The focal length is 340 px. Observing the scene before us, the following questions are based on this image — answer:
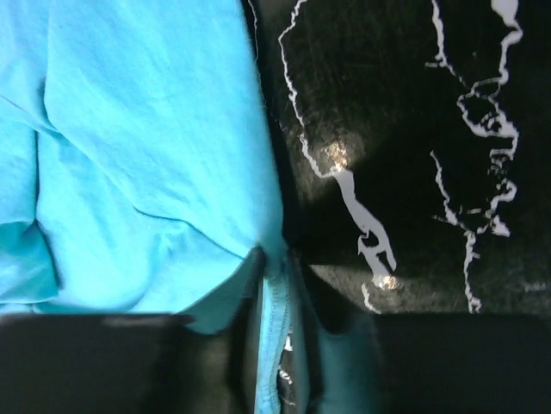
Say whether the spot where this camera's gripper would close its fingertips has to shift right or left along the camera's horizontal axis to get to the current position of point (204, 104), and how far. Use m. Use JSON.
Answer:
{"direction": "left", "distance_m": 0.028}

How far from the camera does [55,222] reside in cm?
25.7

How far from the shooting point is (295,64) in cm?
11.3

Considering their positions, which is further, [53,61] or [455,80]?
[53,61]

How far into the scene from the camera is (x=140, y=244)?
20.5 cm

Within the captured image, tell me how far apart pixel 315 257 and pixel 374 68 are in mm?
78

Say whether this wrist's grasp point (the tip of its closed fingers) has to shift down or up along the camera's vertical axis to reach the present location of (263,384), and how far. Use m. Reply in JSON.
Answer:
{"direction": "down", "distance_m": 0.080}

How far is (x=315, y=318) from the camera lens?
72mm

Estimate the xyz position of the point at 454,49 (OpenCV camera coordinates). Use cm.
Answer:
(4.7, -4.3, 8.9)

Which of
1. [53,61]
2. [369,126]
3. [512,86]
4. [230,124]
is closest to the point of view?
[512,86]

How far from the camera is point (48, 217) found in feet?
0.850

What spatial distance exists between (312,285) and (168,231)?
111 millimetres

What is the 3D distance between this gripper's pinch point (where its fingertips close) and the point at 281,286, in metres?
0.019

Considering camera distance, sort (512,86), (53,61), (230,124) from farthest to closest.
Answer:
(53,61)
(230,124)
(512,86)

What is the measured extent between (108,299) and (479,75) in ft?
0.947

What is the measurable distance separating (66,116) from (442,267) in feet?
0.610

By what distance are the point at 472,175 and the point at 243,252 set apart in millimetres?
101

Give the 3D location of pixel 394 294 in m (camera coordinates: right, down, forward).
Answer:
(0.046, 0.033, 0.133)

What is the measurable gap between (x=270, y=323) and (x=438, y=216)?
9.6 cm

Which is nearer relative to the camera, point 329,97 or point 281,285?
point 329,97

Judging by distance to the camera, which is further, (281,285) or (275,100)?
(281,285)

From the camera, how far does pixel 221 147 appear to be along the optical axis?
13.9 cm

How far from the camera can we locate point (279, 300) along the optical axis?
161 millimetres

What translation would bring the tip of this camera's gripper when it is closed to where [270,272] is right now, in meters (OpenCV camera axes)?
(-0.002, 0.009, 0.005)

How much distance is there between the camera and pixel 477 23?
85 mm

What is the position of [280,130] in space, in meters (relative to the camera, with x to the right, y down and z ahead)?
(0.000, -0.030, 0.127)

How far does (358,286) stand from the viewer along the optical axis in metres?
0.140
